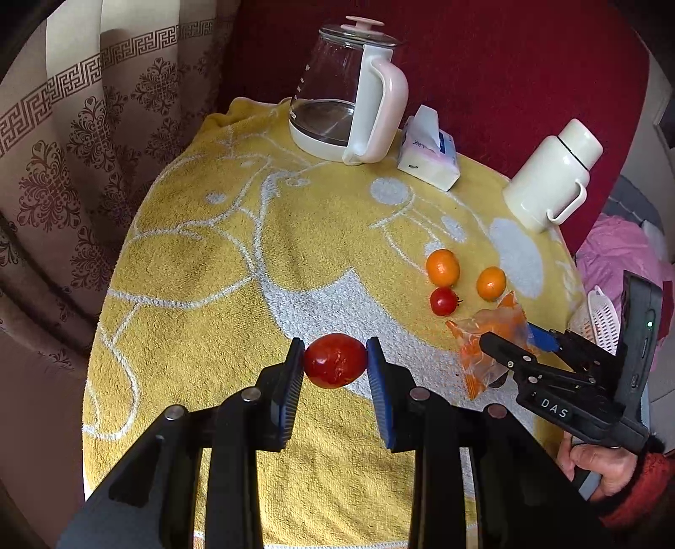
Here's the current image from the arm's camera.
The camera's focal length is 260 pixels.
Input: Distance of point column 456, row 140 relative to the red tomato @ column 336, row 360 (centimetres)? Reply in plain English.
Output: Straight-line distance, the red tomato @ column 336, row 360 to point column 456, row 140: 91.6 cm.
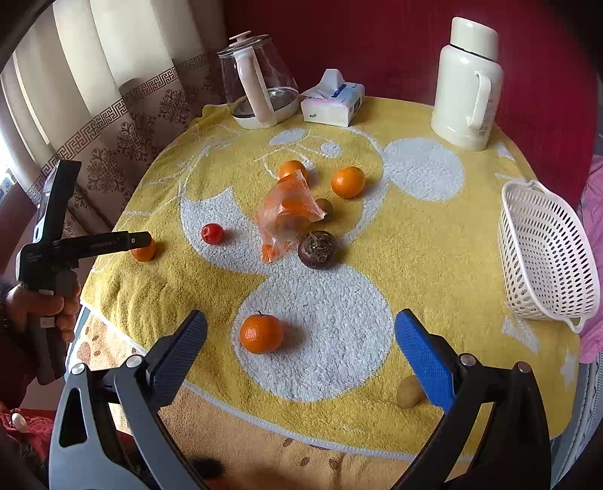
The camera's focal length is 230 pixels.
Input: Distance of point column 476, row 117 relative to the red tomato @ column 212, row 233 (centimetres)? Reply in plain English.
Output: Straight-line distance, the red tomato @ column 212, row 233 to point column 476, row 117: 41.8 cm.
